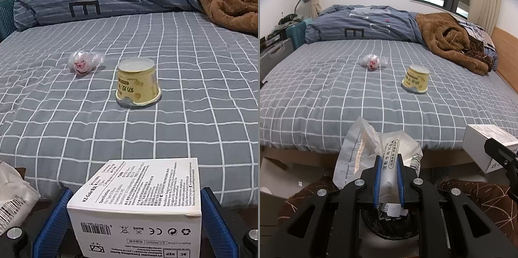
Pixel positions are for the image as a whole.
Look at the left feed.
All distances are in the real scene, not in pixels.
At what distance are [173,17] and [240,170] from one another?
78.2cm

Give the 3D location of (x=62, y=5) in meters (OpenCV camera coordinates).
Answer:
(-0.335, -0.617, 0.896)

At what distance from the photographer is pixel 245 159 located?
276 millimetres

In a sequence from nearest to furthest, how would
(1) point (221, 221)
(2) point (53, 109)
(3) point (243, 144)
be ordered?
(1) point (221, 221) → (3) point (243, 144) → (2) point (53, 109)

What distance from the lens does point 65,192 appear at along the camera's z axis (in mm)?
108

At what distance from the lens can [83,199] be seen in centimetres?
10.6

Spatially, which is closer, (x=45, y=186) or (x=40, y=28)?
(x=45, y=186)

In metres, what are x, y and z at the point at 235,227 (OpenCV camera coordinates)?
(0.044, 0.041, 0.074)

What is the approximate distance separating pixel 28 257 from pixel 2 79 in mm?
654

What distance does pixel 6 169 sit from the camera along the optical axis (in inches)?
7.15

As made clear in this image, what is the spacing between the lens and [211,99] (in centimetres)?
37.3

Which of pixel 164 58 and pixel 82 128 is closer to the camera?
pixel 82 128

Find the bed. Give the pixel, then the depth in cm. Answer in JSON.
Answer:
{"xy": [236, 106], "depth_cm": 34.8}

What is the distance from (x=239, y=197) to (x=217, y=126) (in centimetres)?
11.5

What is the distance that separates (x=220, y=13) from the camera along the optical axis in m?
0.692

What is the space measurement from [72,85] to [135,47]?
9.24 inches

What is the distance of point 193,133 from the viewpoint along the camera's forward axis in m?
0.311

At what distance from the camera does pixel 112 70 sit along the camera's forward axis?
492mm

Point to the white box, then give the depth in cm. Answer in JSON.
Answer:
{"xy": [137, 210], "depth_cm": 9.5}
